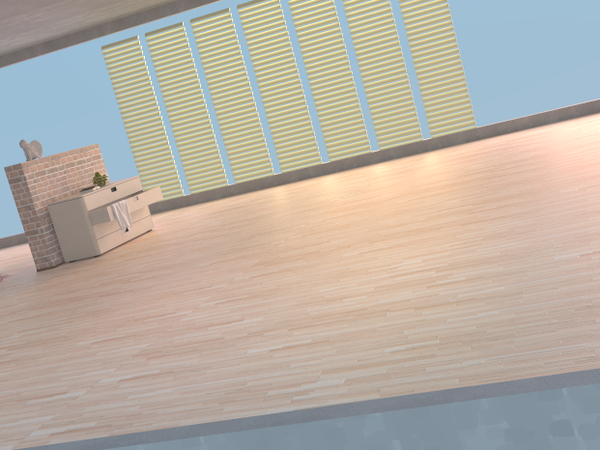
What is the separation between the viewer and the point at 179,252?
23.8 feet

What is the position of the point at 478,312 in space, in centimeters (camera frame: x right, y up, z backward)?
(72, -35, -344)

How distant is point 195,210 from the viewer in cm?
1034

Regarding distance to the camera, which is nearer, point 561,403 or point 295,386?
point 561,403

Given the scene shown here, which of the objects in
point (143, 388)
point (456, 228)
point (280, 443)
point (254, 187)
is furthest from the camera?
point (254, 187)

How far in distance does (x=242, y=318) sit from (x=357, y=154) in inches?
240

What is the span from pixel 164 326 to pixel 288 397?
69.3 inches

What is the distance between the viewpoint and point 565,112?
941 centimetres

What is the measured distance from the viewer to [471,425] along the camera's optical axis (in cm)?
227

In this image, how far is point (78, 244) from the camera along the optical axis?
27.6 ft

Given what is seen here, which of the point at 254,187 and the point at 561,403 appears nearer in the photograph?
the point at 561,403

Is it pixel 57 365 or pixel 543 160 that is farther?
pixel 543 160

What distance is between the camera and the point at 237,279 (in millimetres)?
5444

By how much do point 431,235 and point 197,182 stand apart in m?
6.19

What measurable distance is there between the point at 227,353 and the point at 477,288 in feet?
3.78

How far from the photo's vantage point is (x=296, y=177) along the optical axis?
1054 cm

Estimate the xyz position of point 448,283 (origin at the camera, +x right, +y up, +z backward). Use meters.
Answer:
(0.70, -0.27, -4.00)

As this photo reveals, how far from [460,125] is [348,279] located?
18.5ft

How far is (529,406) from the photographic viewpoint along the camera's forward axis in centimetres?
221

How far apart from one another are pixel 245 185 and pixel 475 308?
744 centimetres

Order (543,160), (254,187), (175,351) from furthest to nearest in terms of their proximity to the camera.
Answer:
(254,187) > (543,160) > (175,351)

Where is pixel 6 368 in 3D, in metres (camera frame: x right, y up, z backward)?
(-1.59, -0.78, -4.72)

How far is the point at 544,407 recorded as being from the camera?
220 cm
